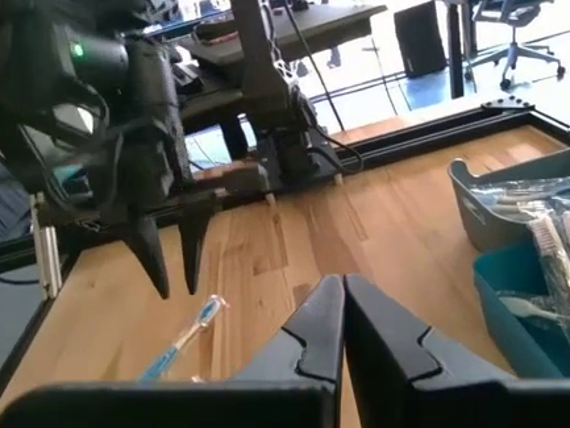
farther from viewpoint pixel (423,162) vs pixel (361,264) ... pixel (423,162)
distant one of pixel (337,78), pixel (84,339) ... pixel (337,78)
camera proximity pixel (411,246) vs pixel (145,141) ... pixel (145,141)
